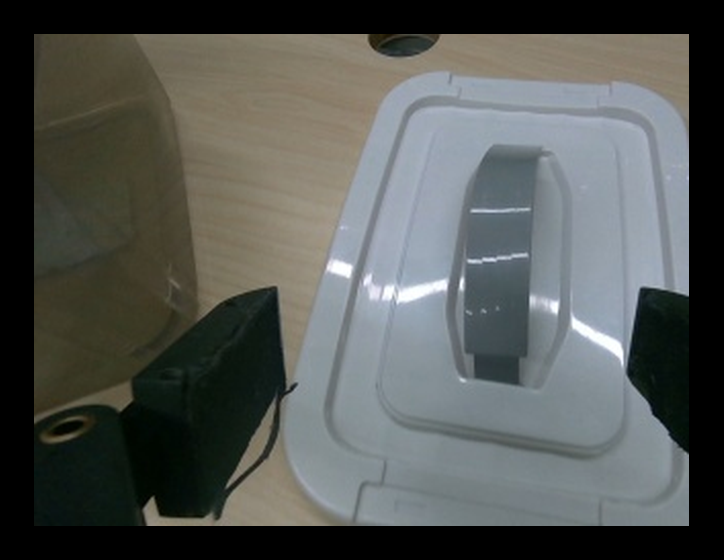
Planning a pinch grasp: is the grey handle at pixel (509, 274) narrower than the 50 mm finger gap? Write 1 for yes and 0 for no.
1
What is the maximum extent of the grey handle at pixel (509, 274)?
~97 mm
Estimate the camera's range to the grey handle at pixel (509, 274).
~168 mm
